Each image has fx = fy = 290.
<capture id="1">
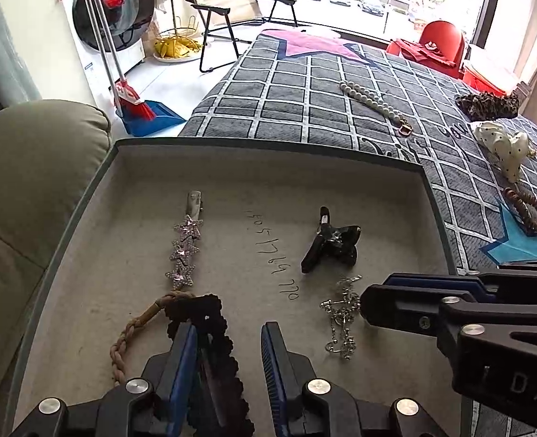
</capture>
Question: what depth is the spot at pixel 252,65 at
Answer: 33.4 cm.

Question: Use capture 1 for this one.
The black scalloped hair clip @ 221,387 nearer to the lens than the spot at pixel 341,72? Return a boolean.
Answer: True

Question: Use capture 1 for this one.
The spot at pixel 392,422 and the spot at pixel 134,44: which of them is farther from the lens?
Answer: The spot at pixel 134,44 is further away.

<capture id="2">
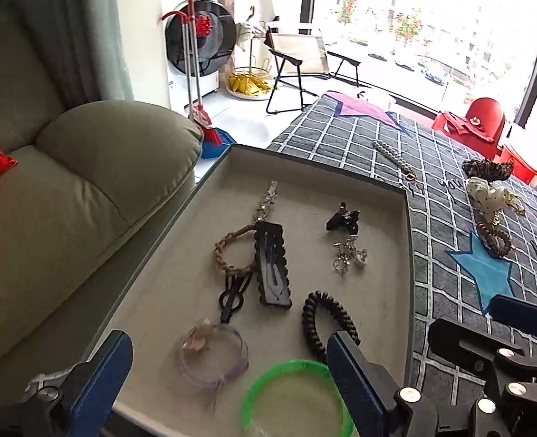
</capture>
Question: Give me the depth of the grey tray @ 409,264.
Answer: Approximately 23.8 cm.

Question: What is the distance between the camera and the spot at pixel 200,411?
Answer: Roughly 16.0 cm.

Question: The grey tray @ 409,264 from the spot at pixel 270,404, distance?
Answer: The distance is about 16.4 cm.

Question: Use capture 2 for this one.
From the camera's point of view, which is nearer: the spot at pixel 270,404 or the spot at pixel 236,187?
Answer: The spot at pixel 270,404 is in front.

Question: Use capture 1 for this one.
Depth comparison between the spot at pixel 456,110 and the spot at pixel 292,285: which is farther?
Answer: The spot at pixel 456,110.

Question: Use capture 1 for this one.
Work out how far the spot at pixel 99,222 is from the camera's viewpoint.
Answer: Roughly 15.8 cm.

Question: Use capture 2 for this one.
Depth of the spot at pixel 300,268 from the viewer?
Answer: Somewhere near 25.5 cm.

